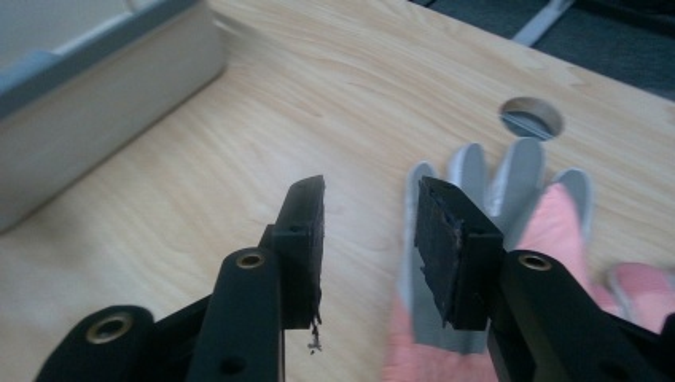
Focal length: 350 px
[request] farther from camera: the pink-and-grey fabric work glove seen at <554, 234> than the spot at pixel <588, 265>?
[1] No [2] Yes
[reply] 1
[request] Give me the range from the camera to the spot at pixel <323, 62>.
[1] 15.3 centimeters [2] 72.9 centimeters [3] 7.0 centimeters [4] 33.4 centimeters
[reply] 4
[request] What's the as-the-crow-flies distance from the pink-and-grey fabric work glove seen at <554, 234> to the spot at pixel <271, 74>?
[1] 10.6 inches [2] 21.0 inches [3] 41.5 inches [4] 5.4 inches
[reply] 1
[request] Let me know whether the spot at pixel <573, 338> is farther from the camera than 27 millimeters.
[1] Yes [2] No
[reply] 1
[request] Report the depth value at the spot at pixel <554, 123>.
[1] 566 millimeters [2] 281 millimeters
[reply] 2
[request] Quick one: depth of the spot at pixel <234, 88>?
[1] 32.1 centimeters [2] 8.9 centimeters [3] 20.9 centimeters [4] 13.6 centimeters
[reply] 1
